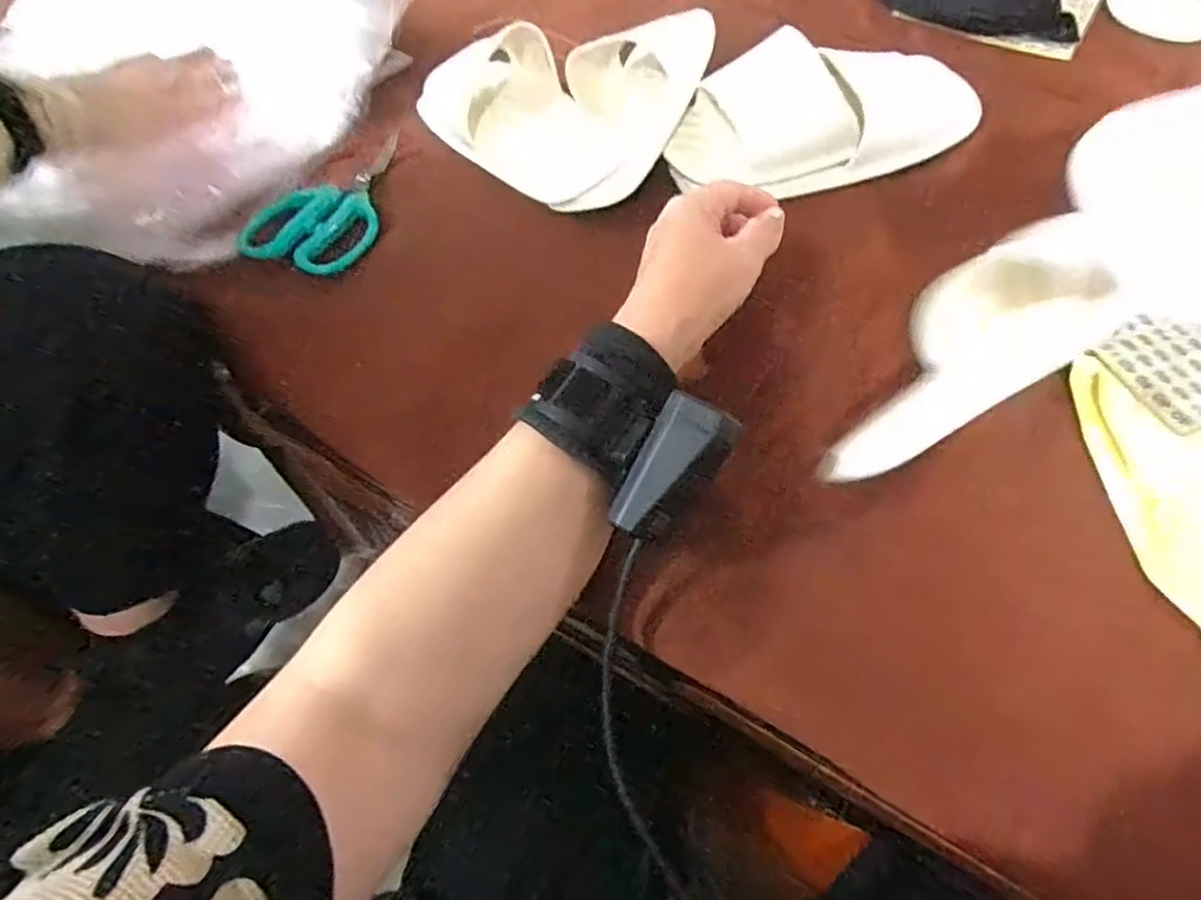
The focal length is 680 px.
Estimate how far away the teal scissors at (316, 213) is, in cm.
49.1
